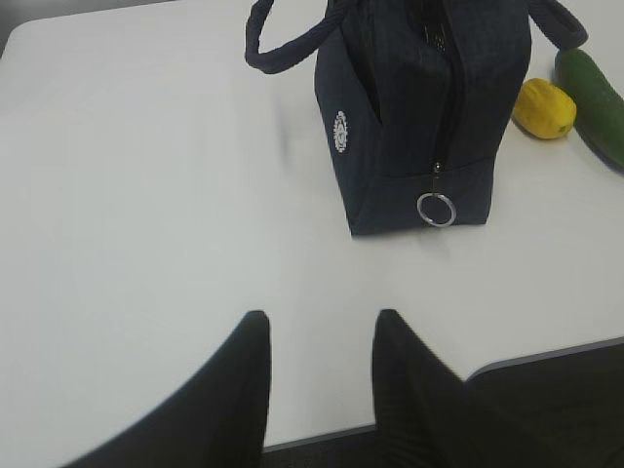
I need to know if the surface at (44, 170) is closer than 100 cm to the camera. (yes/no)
Yes

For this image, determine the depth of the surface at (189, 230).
Around 41.5 cm

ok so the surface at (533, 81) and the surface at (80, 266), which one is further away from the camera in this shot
The surface at (533, 81)

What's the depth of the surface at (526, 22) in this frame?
Around 27.3 cm

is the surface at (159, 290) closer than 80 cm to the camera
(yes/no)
Yes

